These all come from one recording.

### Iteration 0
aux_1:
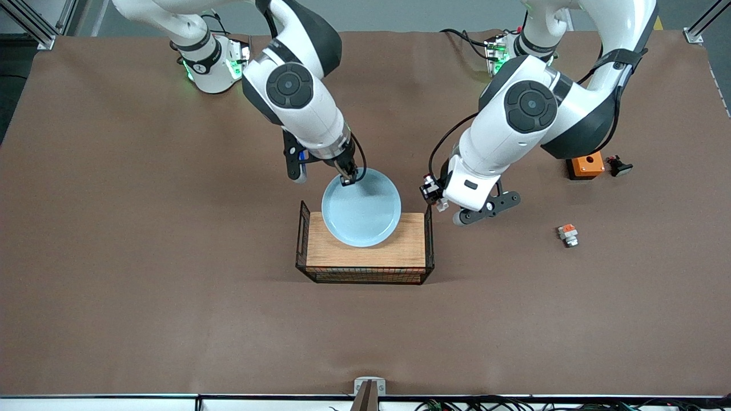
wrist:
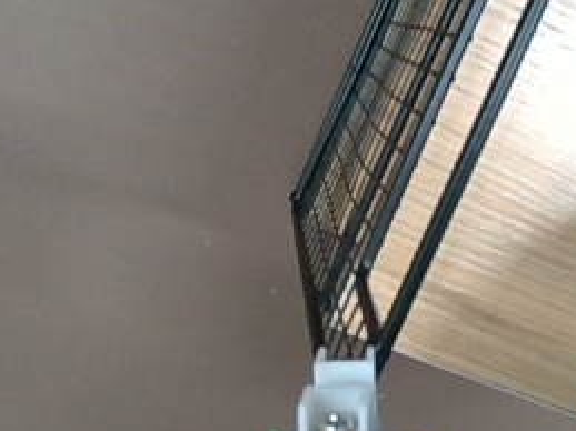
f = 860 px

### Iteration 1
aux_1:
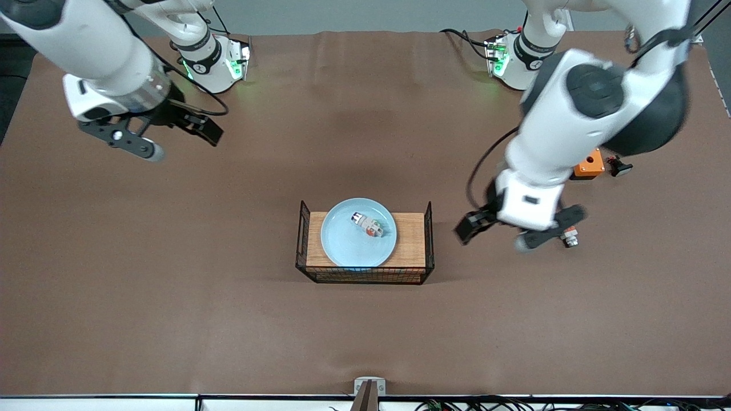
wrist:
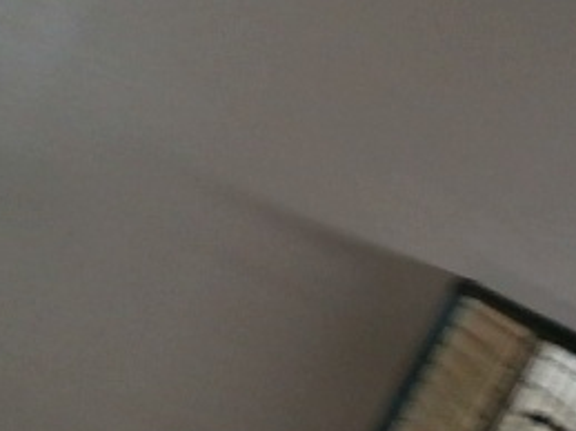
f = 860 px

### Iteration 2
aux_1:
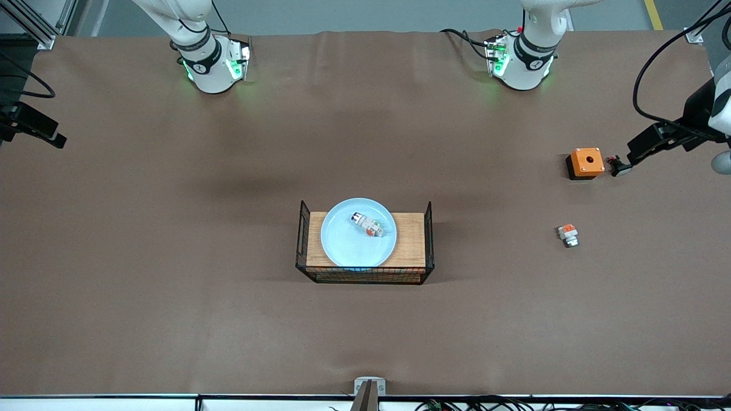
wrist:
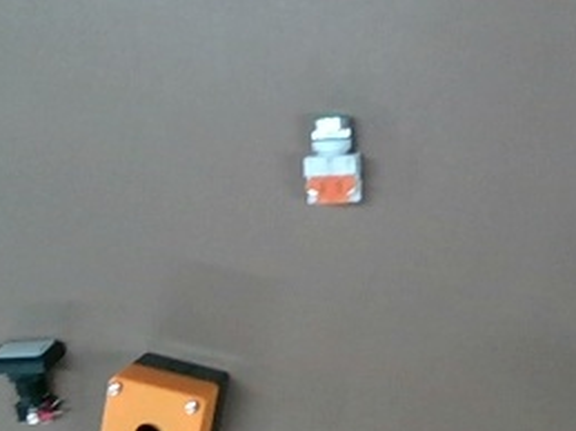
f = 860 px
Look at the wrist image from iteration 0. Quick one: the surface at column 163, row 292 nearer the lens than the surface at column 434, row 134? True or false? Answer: False
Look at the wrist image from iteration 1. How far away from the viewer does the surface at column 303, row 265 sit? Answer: Approximately 526 mm.
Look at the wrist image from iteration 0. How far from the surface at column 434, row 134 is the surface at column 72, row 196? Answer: ~225 mm
